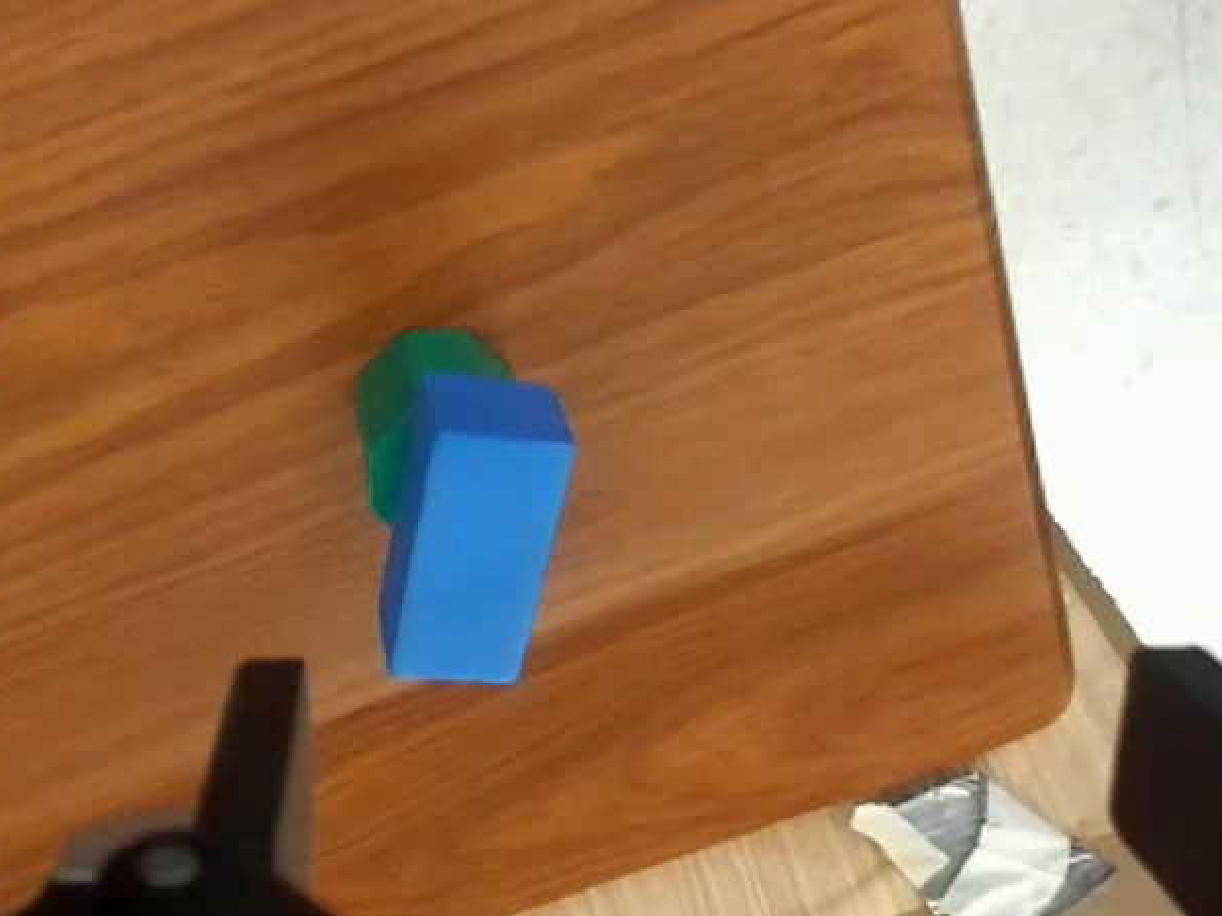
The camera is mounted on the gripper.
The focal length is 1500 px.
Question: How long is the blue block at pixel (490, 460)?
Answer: about 0.065 m

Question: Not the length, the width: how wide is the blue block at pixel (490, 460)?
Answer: about 0.034 m

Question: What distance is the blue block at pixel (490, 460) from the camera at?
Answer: about 0.296 m

